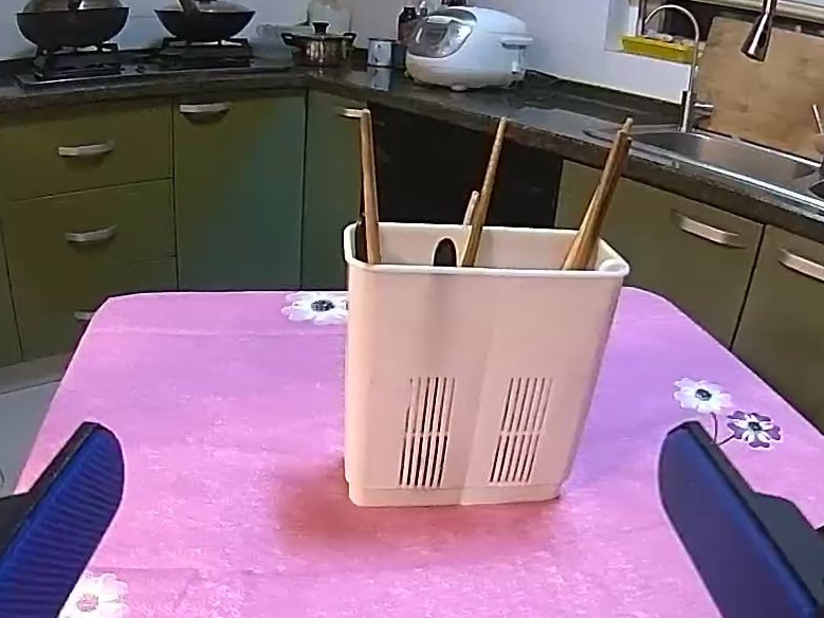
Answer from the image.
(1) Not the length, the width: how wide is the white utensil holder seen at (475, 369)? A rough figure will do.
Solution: Around 13 cm, I'd say.
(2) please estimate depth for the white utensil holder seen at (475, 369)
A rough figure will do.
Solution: 33 cm from the camera.
